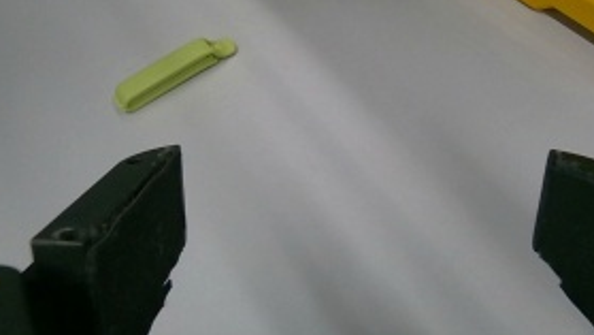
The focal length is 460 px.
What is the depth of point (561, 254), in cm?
7.9
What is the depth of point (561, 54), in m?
0.233
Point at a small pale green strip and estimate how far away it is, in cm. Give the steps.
Pixel: (201, 54)
Edges: (116, 103), (226, 39)
Span in the image = √((226 - 116)² + (103 - 39)²) = 127 px
Physical span ≈ 6.6 cm
Depth = focal length · physical span / span in the image = 460 · 6.6 / 127 = 23.9 cm
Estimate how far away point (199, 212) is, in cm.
20.0
